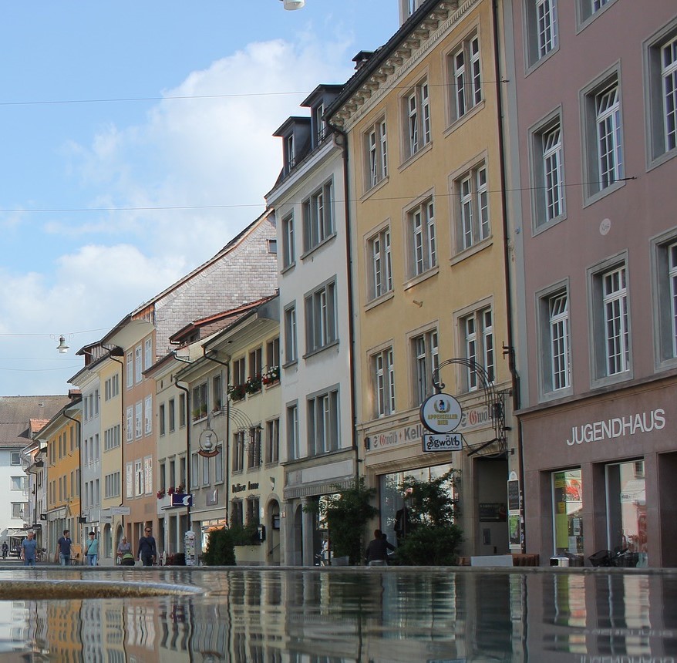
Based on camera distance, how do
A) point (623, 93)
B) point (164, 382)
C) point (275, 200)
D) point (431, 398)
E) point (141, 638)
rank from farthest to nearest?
point (164, 382), point (275, 200), point (431, 398), point (623, 93), point (141, 638)

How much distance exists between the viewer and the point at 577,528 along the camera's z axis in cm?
2508

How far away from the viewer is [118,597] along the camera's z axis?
52.0ft

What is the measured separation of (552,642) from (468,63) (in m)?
23.9

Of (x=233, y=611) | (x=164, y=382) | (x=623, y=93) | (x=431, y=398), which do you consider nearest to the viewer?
(x=233, y=611)

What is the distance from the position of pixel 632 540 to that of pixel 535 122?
8633 millimetres

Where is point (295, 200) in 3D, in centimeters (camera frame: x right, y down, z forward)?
(-136, -418, 4266)

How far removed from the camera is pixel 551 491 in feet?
85.6

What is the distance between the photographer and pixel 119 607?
11727 mm

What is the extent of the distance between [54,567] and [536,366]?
59.6ft

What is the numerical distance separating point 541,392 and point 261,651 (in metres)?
19.4

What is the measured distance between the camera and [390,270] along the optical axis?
34688 millimetres

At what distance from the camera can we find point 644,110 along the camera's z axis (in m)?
22.5

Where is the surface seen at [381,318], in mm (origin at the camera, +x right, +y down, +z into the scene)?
(1117, -332, 35000)

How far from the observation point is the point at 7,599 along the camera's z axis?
668 inches

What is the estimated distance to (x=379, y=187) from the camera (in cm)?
3519

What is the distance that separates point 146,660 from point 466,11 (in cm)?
2481

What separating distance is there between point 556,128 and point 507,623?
18584mm

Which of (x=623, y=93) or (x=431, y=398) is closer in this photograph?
(x=623, y=93)

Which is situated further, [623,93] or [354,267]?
[354,267]

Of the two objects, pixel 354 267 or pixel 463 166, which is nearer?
pixel 463 166

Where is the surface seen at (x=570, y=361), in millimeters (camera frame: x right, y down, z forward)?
(4355, 558, 25203)

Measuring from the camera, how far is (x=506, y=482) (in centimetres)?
2956
